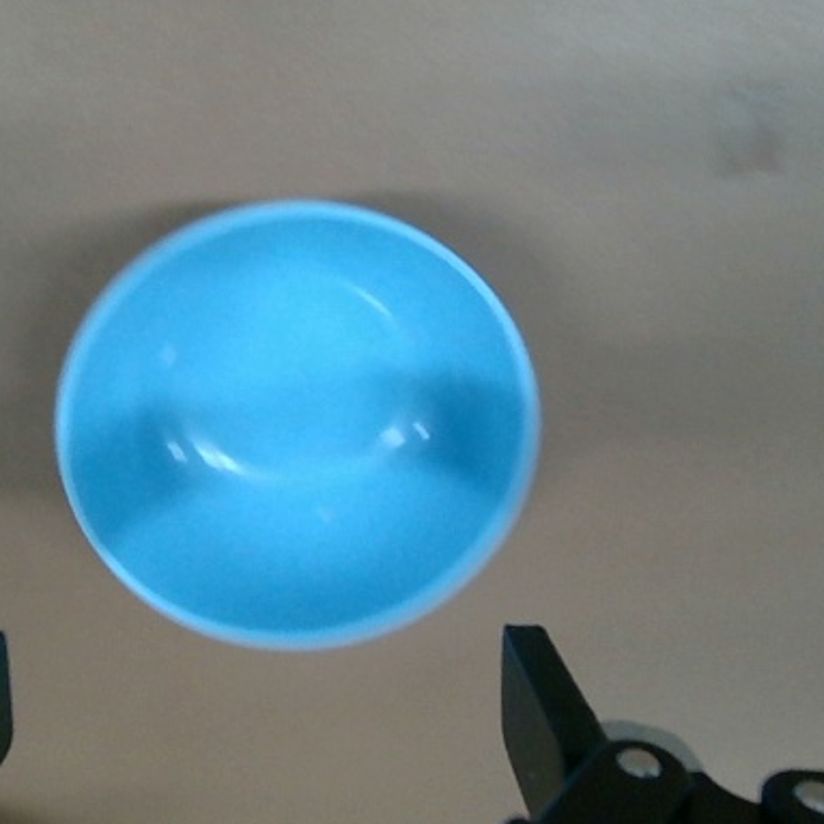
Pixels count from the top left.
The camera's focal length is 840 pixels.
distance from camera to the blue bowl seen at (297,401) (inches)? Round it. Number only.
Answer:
11
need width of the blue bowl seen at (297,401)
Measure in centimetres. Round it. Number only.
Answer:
13
